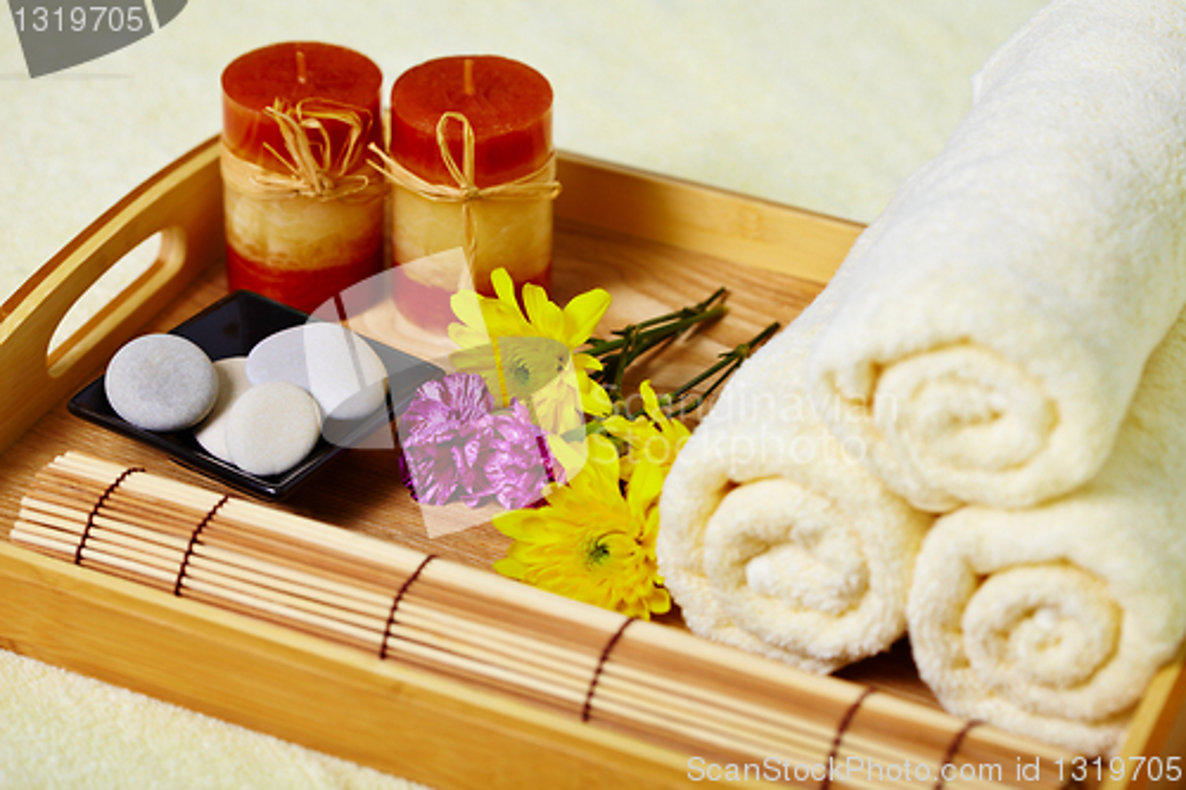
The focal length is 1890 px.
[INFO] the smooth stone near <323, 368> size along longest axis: 1.9 inches
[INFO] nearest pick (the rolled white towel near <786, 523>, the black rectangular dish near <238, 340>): The rolled white towel
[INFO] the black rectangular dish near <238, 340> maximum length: 5.5 inches
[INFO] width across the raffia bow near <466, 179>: 2.8 inches
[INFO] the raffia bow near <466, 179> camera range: 27.0 inches
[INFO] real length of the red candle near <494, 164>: 3.9 inches
